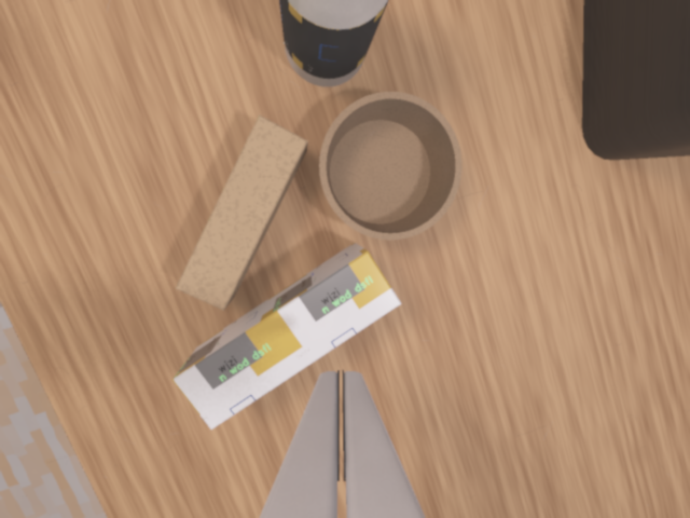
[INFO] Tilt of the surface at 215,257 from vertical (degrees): 90 degrees
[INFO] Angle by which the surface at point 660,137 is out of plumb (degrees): 0 degrees
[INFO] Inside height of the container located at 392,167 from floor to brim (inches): 1.2in
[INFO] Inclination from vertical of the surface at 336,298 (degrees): 90 degrees
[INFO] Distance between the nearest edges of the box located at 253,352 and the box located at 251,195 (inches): 0.5in
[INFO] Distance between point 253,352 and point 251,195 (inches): 3.1in
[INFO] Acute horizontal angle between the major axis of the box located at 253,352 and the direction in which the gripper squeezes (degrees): 32 degrees
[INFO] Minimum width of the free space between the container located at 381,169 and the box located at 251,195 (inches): 0.3in
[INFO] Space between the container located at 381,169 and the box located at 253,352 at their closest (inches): 0.3in
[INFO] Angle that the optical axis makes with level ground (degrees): 81 degrees
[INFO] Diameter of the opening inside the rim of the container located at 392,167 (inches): 2.7in
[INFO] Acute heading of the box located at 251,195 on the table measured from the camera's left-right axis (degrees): 63 degrees
